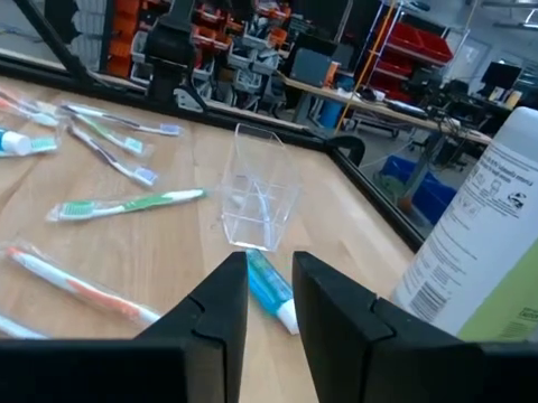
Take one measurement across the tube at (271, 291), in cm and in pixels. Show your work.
Physical size ≈ 3.0 cm
Endpoints: (259, 302), (285, 281)
Size in the image = √((285 - 259)² + (302 - 281)²) = 33 px
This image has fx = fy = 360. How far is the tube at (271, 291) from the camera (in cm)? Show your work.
Distance from the camera = focal length · physical size / size in the image = 360 · 3.0 / 33 = 32.7 cm
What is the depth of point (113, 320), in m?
0.257
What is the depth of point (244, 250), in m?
0.383
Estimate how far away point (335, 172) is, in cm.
69.6
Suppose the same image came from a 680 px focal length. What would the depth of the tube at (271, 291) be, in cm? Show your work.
Distance from the camera = focal length · physical size / size in the image = 680 · 3.0 / 33 = 61.8 cm
